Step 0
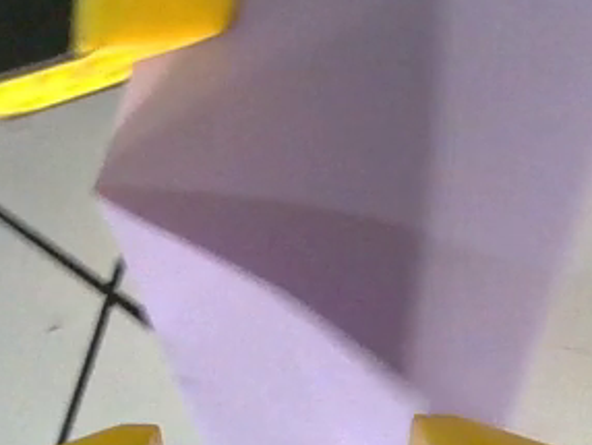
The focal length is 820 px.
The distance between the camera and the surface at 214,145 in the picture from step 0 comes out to 200 mm.
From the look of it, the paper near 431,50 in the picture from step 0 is 166 mm from the camera.
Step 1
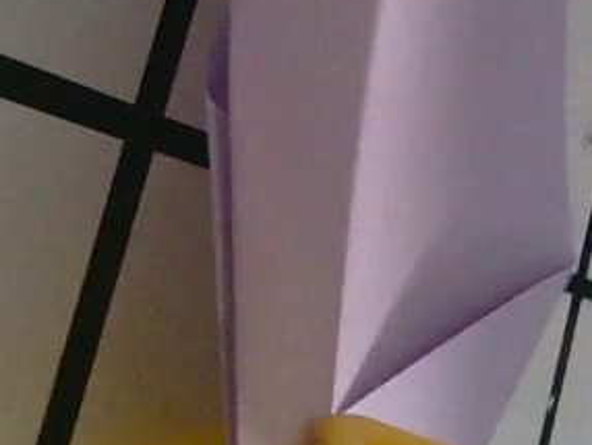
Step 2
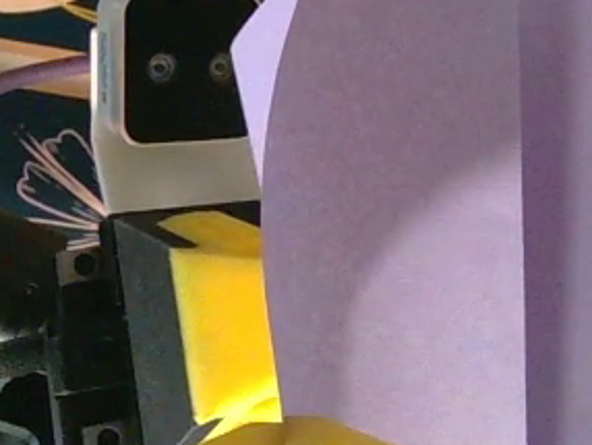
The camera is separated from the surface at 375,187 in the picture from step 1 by 108 mm.
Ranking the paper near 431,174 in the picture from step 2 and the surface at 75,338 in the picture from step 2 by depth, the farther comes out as the surface at 75,338 in the picture from step 2.
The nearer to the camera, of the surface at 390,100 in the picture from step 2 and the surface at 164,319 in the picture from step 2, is the surface at 390,100 in the picture from step 2.
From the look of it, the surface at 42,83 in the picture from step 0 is 166 mm from the camera.
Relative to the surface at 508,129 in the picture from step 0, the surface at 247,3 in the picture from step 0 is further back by 43 mm.
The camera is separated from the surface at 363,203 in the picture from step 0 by 173 mm.
